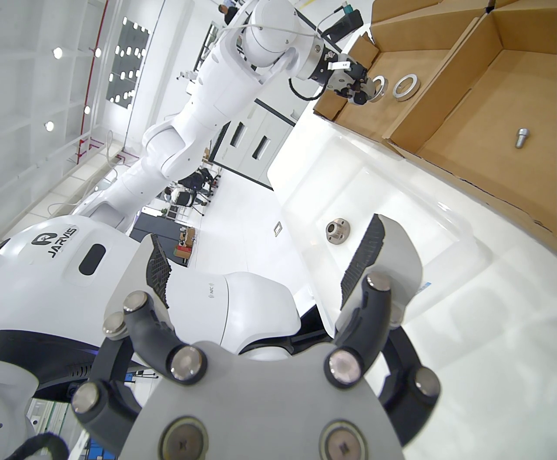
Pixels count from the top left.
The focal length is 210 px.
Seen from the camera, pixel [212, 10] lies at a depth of 4.54 m.
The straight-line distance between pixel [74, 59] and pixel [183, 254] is 4.67 m.
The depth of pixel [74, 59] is 4.04 m.
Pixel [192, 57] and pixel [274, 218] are 5.11 m apart.
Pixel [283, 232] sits 2.10 m from the camera.
